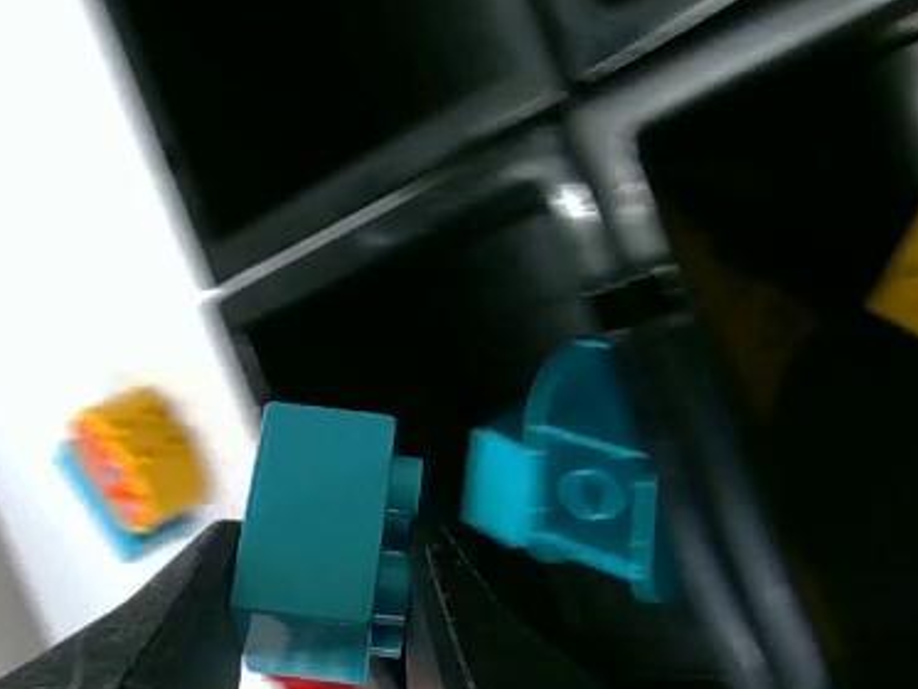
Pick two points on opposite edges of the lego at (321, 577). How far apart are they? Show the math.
Real size ≈ 3.8 cm
Opposite edges: (309, 676), (342, 413)
Size in pixels = √((342 − 309)² + (676 − 413)²) = 265 px
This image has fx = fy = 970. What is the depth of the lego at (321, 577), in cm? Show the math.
Distance from the camera = focal length × real size ÷ size in pixels = 970 × 3.8 ÷ 265 = 13.9 cm
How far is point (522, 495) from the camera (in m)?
0.255
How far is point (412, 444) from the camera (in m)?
0.275
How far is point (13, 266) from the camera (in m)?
0.502
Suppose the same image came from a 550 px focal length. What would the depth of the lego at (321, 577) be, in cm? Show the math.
Distance from the camera = focal length × real size ÷ size in pixels = 550 × 3.8 ÷ 265 = 7.9 cm
